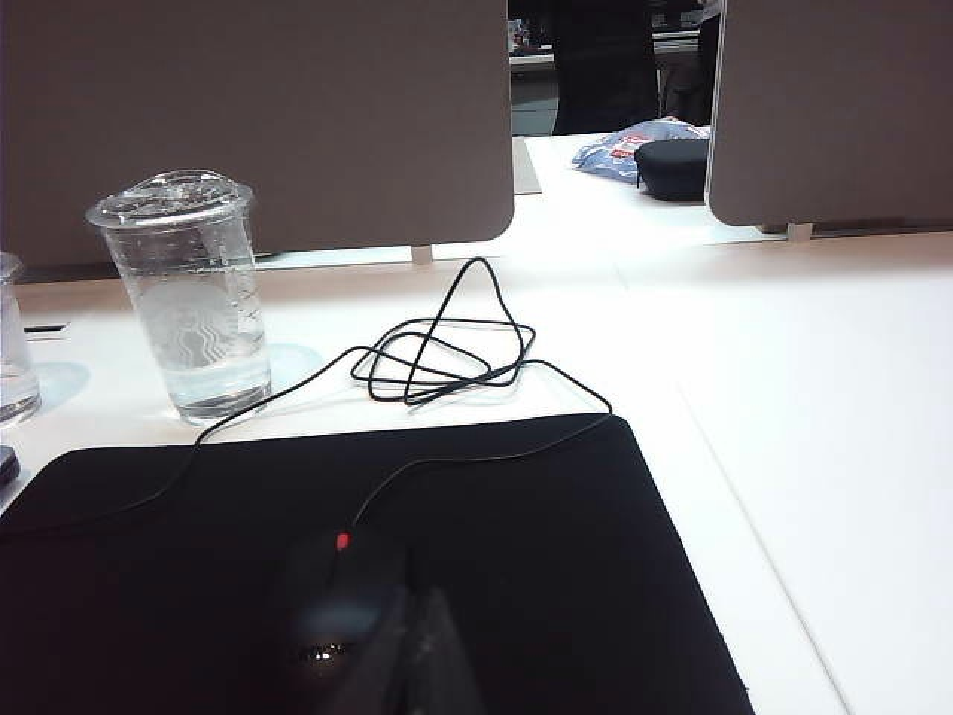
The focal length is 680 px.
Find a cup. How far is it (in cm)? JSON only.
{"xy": [176, 231], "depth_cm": 39.5}
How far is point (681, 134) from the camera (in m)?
1.051
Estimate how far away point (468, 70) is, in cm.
63.7
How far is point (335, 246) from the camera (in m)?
0.725
